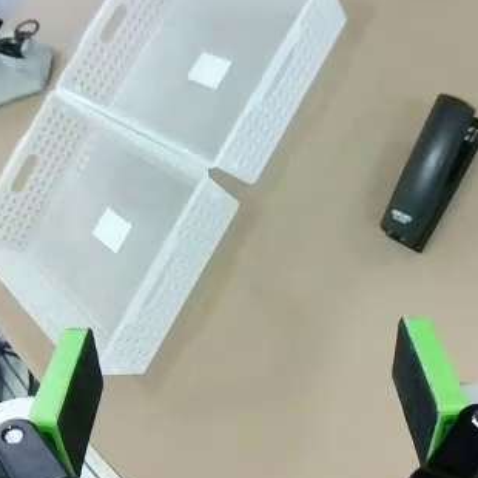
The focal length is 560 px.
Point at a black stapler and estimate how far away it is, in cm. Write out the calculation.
Location: (451, 136)
Endpoints: (398, 241), (467, 103)
Size in pixels = sqrt((467 - 398)^2 + (241 - 103)^2) = 154 px
Physical size ≈ 11.5 cm
Depth = focal length * physical size / size in pixels = 560 * 11.5 / 154 = 41.8 cm
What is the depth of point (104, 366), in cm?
46.6
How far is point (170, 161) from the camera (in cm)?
57.7
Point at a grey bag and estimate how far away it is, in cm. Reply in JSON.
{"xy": [6, 70], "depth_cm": 79.2}
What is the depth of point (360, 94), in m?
0.504
